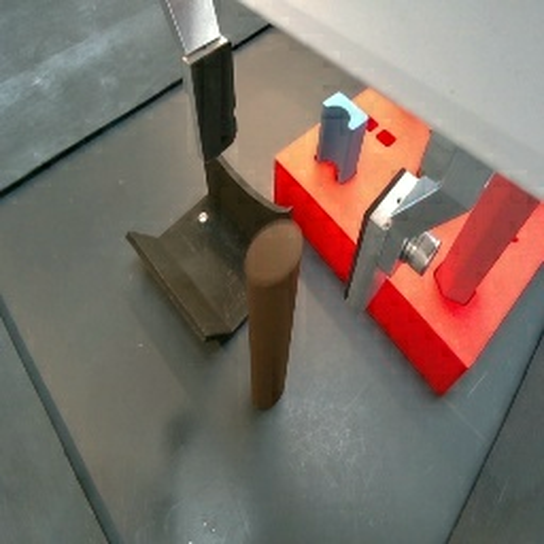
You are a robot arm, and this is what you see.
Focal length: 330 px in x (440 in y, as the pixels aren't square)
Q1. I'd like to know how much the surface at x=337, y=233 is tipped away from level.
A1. roughly 88°

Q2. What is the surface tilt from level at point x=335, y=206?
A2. roughly 1°

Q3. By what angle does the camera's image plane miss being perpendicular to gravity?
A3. roughly 34°

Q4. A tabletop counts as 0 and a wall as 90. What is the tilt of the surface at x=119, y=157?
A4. roughly 0°

